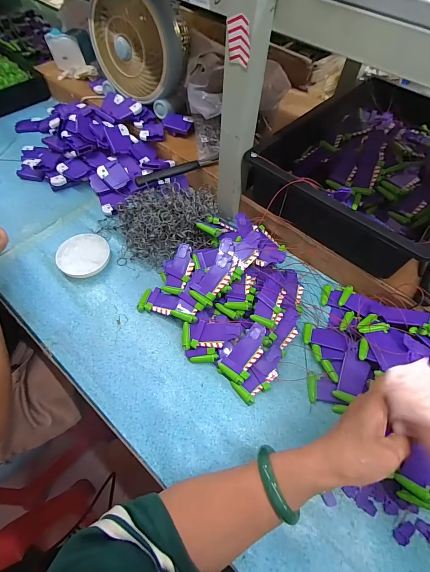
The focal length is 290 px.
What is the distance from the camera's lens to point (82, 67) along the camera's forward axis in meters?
0.745

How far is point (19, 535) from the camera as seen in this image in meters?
0.594

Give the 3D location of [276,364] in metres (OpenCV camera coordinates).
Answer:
(0.093, 0.119, 0.434)

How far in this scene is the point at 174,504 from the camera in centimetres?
30.8

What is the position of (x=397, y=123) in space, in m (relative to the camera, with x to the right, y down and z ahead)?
(0.386, -0.344, 0.606)

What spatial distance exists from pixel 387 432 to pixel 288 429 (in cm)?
14.3

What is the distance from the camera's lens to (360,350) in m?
0.425

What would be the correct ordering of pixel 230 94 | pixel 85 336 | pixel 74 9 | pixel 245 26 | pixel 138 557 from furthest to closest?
pixel 74 9 → pixel 85 336 → pixel 230 94 → pixel 245 26 → pixel 138 557

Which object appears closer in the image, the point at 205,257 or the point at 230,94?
the point at 230,94

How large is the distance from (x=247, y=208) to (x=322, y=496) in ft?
1.537

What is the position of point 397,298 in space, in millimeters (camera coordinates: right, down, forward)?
(290, 21, 457)

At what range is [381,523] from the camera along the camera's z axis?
351 mm

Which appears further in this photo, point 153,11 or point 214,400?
point 153,11

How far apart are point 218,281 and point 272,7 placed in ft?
1.133

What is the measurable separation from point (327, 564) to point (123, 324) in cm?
40.7

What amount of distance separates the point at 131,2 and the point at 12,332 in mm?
661

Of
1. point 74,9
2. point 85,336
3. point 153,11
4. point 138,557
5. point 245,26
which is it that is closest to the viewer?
point 138,557

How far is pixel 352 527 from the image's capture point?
13.74 inches

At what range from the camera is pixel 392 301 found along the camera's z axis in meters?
0.461

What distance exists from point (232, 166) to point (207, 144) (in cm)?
15.7

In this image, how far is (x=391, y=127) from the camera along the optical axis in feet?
1.954

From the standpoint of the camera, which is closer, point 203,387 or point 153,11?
point 203,387

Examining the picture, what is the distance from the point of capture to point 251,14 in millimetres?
320
